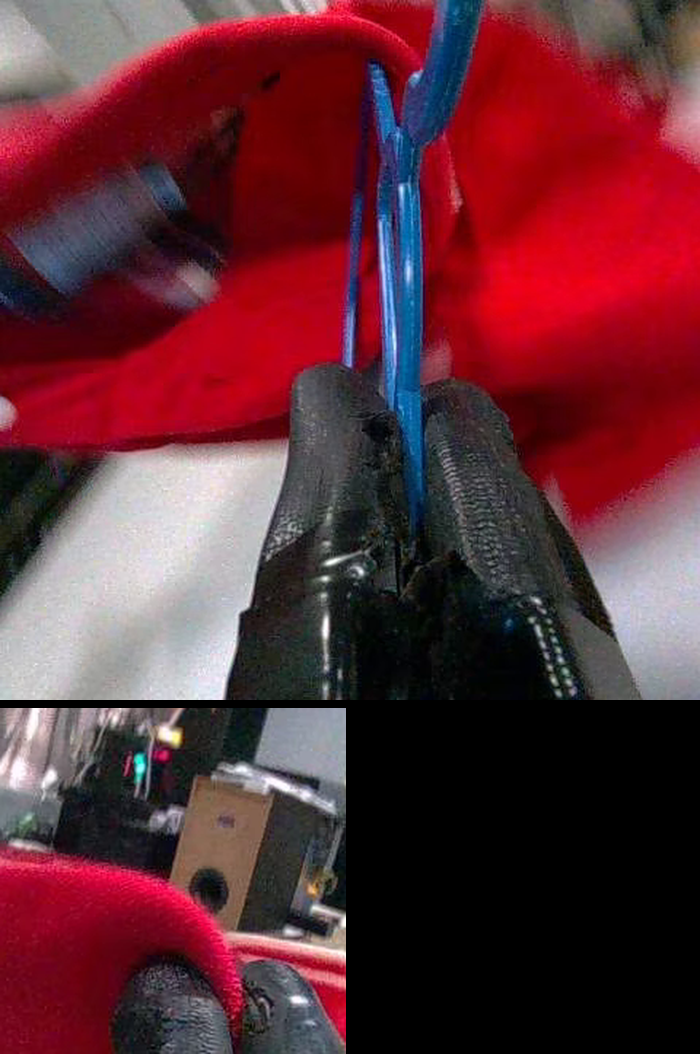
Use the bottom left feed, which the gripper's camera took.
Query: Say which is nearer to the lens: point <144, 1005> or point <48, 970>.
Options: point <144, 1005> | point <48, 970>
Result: point <144, 1005>
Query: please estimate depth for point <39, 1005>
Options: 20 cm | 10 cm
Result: 10 cm
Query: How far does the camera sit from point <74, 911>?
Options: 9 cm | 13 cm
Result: 9 cm
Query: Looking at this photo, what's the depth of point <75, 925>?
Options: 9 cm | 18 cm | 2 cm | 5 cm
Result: 9 cm
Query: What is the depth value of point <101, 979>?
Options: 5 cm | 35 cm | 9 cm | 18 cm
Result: 9 cm
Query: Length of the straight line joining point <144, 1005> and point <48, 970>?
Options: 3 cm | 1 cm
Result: 3 cm
